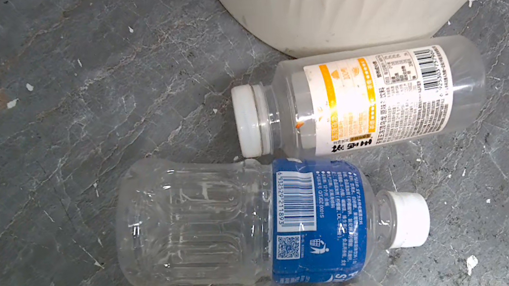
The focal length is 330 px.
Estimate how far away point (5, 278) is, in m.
0.19
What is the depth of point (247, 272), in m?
0.16
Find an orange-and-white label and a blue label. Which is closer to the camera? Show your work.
Orange-and-white label: pixel (381, 98), depth ≈ 18.0 cm
Blue label: pixel (319, 209), depth ≈ 15.7 cm
Depths: 15.7 < 18.0
Closer to the camera: blue label
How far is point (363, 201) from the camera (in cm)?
16.2
